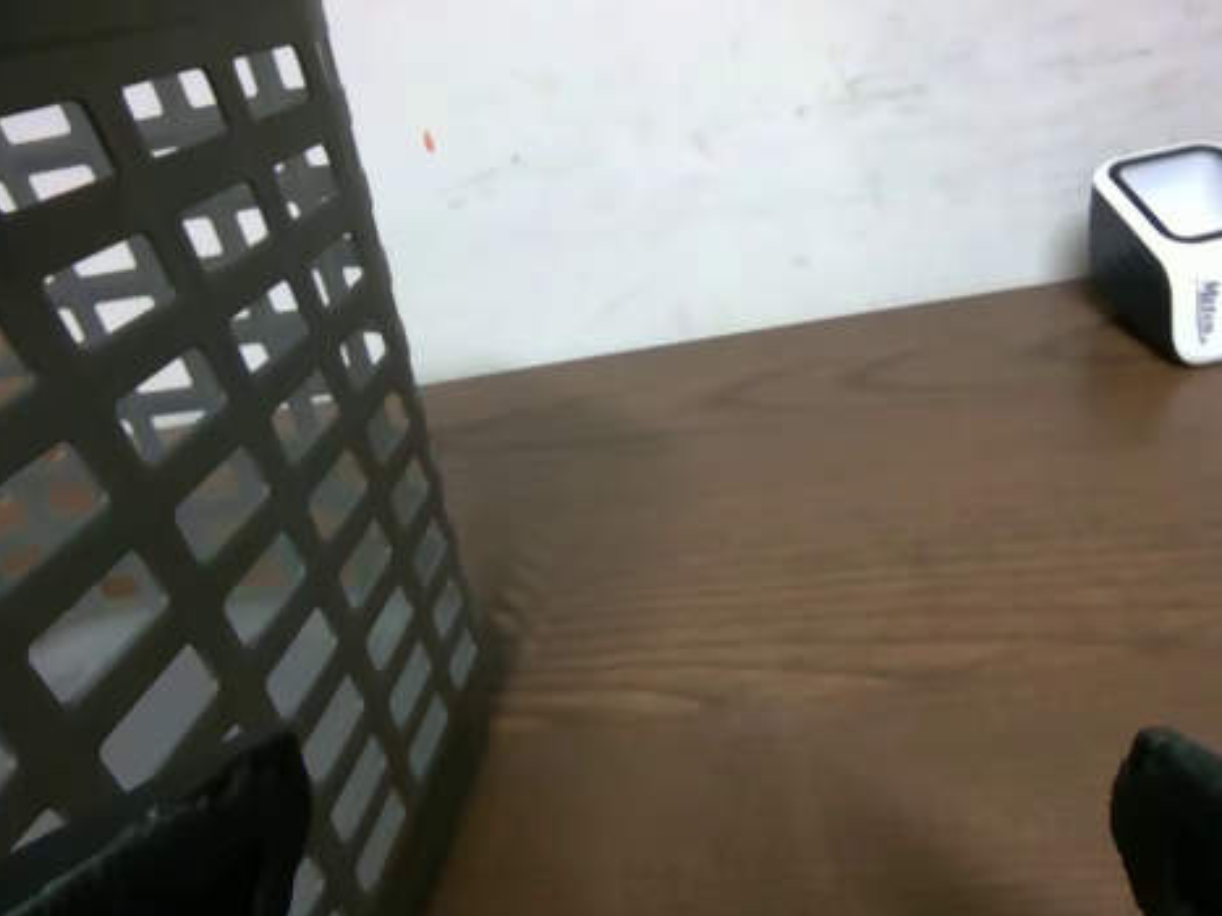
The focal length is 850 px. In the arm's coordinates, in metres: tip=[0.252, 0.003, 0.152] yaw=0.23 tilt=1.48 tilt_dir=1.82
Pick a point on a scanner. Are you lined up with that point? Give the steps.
Scanner: at (1210, 255)
Where the gripper would land if it went straight down: below the picture
Gap right in the picture ≈ 0.241 m
Gap up in the picture ≈ 0.353 m
Picture right, in the arm's axes = (cos(yaw), sin(yaw)) = (cos(0.23), sin(0.23)) = (0.974, 0.228)
Picture up, in the arm's axes = (-sin(yaw), cos(yaw)) = (-0.228, 0.974)
Move = gap right · picture right + gap up · picture up = 0.241 · (0.974, 0.228) + 0.353 · (-0.228, 0.974) = (0.154, 0.399) m
New position = tip + move = (0.252, 0.003) + (0.154, 0.399) = (0.406, 0.402) m
Distance to move = √(0.154² + 0.399²) = 0.428 m
Lined up (within 0.02 m)? 0.428 ≥ 0.02, so no
